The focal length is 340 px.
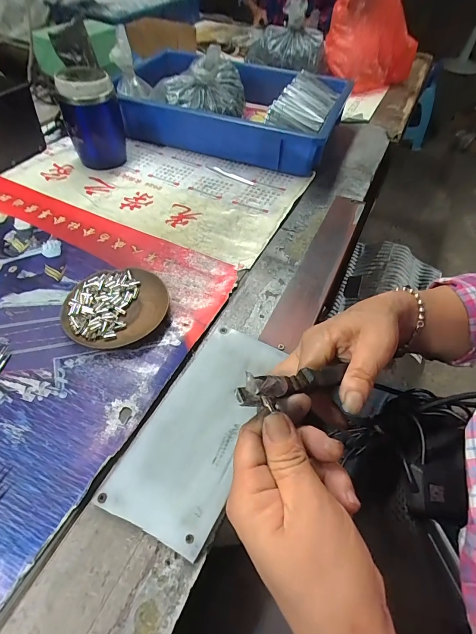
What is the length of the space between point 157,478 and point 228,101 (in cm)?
63.2

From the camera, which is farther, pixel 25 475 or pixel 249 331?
pixel 249 331

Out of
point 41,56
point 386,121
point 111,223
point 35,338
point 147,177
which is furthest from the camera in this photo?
point 386,121

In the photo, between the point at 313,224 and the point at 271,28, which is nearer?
the point at 313,224

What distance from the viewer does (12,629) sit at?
22.6 cm

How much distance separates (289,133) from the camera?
0.52m

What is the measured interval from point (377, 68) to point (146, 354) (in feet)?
3.10

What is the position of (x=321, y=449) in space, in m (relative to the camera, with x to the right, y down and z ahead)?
(0.049, 0.078, 0.197)

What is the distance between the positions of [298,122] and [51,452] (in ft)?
1.89

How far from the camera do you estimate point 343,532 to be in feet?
0.54

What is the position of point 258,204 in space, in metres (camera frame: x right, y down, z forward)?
(0.031, -0.177, 0.528)

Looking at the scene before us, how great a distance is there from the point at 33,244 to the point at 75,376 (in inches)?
8.80

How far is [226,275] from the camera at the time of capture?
0.43 m

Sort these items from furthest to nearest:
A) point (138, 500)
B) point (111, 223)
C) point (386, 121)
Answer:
point (386, 121), point (111, 223), point (138, 500)

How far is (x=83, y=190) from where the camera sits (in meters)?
0.53

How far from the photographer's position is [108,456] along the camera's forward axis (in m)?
0.29

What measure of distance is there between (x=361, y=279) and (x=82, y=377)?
1.06 metres

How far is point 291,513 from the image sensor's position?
0.552 ft

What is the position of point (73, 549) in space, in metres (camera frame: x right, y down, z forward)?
(-0.124, 0.176, 0.255)

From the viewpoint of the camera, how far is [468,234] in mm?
1498

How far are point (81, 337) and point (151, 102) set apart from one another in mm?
440

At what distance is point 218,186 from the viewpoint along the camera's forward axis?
55.1 centimetres

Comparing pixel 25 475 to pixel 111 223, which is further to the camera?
pixel 111 223
